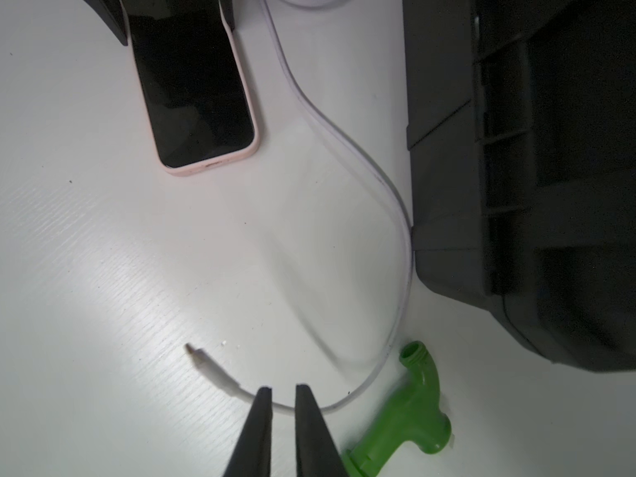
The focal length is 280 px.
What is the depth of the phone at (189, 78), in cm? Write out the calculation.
Physical span ≈ 7.4 cm
Opposite edges: (142, 90), (241, 67)
Span in pixels = √((241 - 142)² + (90 - 67)²) = 102 px
Depth = focal length × physical span / span in pixels = 280 × 7.4 / 102 = 20.3 cm
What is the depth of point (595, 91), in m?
0.084
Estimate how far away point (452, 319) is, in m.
0.207
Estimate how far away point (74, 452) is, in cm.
19.5
